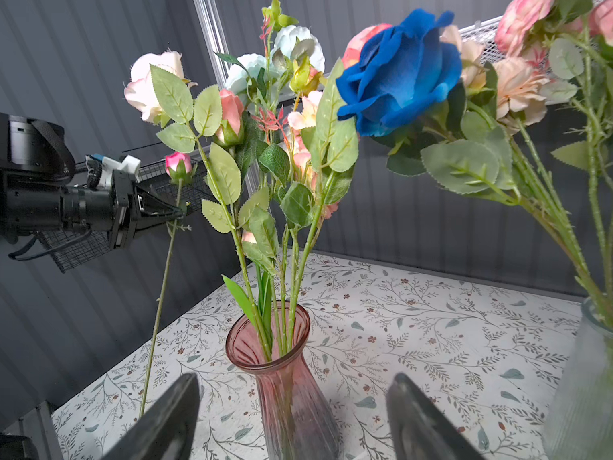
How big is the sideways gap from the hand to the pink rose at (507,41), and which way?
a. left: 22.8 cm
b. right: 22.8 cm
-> b
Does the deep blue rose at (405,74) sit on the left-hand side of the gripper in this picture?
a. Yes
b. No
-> b
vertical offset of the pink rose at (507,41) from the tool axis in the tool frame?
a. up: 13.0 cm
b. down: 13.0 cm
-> a
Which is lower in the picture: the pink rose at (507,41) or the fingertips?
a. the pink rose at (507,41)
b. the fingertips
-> b
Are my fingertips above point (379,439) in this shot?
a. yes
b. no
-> a
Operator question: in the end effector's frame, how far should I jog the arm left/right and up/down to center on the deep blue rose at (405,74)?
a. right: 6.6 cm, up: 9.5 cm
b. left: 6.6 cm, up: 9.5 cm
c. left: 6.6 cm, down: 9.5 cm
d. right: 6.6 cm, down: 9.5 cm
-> a
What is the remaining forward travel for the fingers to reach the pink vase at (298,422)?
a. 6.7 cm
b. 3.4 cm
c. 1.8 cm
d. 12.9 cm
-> d
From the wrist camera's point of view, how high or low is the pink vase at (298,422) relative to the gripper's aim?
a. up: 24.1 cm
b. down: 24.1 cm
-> b
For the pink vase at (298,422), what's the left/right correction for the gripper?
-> Right: 0.8 cm
